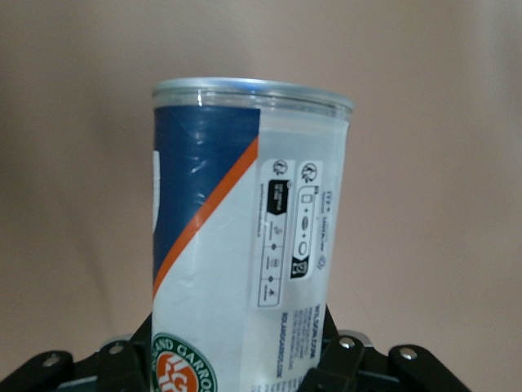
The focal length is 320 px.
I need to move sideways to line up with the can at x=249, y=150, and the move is 0.6 cm right.
